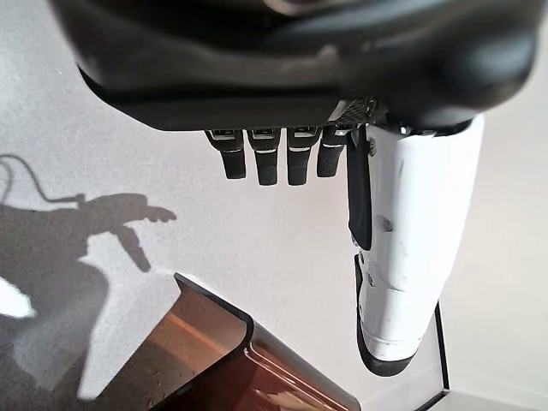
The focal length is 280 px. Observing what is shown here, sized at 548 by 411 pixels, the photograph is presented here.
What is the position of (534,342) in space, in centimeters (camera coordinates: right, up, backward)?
(87.9, -48.1, -94.7)

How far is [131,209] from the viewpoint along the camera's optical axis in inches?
17.84

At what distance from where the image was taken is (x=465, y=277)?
3.781 feet

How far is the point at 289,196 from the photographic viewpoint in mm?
665

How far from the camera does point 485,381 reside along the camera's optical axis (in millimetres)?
1040

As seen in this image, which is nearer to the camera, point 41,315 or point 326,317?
point 41,315

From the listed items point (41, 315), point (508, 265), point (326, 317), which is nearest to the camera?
point (41, 315)

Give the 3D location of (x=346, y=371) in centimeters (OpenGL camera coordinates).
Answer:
(15.7, -40.7, -66.9)

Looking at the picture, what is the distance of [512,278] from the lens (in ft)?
3.36

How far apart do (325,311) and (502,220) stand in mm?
886

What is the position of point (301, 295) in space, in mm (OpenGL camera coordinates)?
(46, -211, -627)

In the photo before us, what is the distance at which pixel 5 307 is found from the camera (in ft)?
1.14

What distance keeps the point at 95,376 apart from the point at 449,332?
128.6 cm

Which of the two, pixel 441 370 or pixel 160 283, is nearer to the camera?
pixel 160 283

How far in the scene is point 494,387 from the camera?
101.5cm

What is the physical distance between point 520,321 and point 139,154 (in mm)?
1322

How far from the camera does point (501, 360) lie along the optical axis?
1011mm

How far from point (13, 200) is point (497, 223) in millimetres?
1414

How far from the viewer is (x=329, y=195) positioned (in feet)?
2.46

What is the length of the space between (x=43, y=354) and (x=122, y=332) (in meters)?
0.09

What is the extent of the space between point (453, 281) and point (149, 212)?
1.25 meters

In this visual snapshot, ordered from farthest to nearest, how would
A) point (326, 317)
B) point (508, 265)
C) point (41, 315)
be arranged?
1. point (508, 265)
2. point (326, 317)
3. point (41, 315)

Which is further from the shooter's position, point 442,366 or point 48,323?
point 442,366
